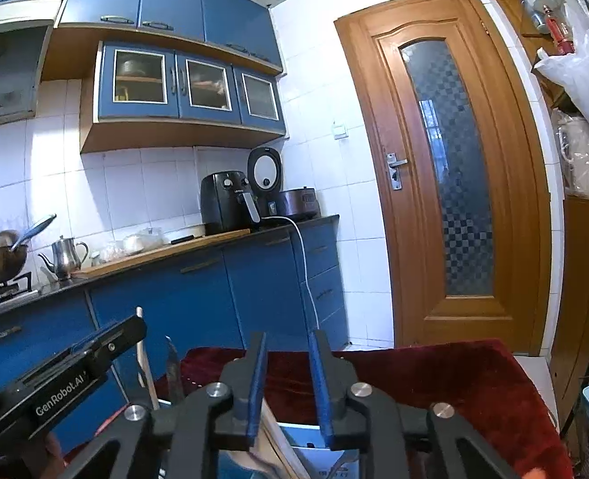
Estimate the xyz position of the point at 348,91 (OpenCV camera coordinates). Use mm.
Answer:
(292, -811, 1318)

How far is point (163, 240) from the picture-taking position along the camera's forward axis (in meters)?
1.03

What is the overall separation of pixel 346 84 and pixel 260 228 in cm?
93.1

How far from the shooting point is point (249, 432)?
2.53 inches

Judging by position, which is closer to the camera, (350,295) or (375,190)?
(375,190)

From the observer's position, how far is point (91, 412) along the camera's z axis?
0.46m

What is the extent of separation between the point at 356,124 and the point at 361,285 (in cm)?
88.0

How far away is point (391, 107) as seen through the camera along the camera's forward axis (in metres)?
1.19

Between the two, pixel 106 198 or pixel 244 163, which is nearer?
pixel 106 198

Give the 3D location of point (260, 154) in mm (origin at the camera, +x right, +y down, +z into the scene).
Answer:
(-187, -482, 1488)

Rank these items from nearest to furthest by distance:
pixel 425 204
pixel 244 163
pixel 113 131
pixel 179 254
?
pixel 179 254 → pixel 113 131 → pixel 425 204 → pixel 244 163

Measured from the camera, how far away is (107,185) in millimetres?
1013

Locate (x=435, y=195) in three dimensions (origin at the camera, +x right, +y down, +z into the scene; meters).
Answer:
(0.659, -0.217, 1.156)

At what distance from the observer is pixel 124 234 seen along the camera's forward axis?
1.06 meters

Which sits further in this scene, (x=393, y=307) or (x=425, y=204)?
(x=393, y=307)

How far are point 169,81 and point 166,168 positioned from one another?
462 millimetres

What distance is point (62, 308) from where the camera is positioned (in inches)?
18.60

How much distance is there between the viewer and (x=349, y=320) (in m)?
1.56

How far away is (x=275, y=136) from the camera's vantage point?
1577 millimetres

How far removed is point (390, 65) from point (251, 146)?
97.9 cm

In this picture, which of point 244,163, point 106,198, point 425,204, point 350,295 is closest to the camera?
point 106,198

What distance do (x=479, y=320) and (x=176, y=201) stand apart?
162.6 cm

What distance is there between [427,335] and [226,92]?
161.1 centimetres
